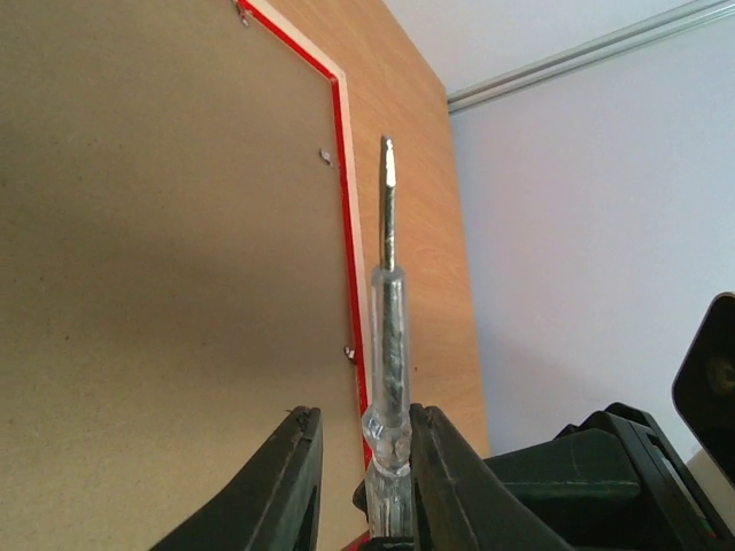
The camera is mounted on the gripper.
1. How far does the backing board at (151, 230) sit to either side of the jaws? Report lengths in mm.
left: 116 mm
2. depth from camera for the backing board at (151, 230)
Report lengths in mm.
238 mm
